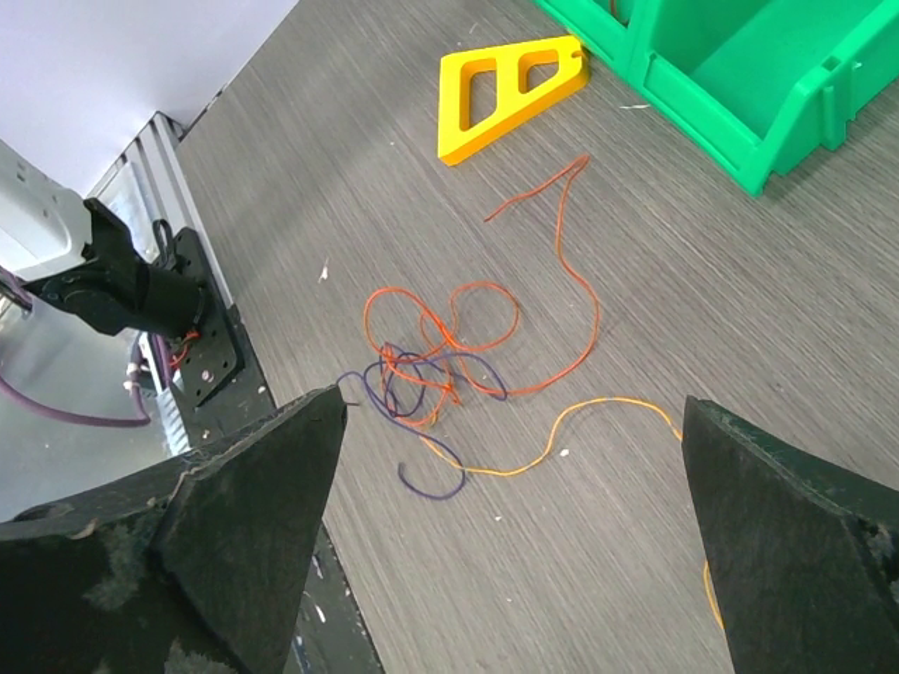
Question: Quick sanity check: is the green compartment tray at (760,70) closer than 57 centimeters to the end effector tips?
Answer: Yes

